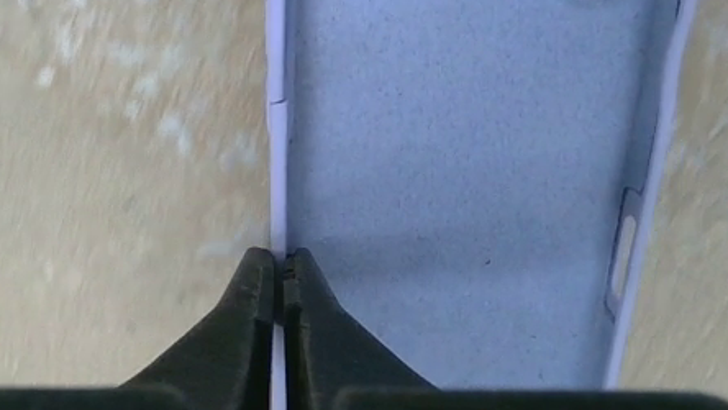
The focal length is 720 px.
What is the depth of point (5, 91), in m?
0.144
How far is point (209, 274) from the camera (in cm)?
15.9
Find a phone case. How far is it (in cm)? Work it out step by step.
Pixel: (474, 64)
Edge pixels: (268, 86), (676, 86)
Span in pixels = 676 - 268 = 408 px
Actual span ≈ 8.2 cm
Distance from the camera = focal length * actual span / span in pixels = 720 * 8.2 / 408 = 14.5 cm
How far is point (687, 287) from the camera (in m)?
0.161
